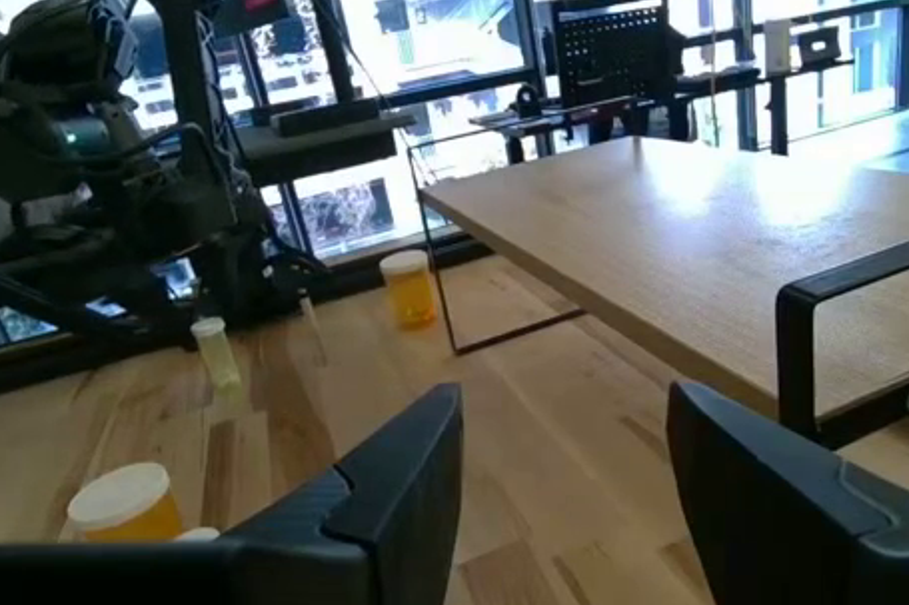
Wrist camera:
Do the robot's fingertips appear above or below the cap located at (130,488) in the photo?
above
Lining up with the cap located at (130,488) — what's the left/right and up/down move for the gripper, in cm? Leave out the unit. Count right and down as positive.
-20.7, 15.1
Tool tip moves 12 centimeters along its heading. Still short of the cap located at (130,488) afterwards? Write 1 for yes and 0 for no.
1
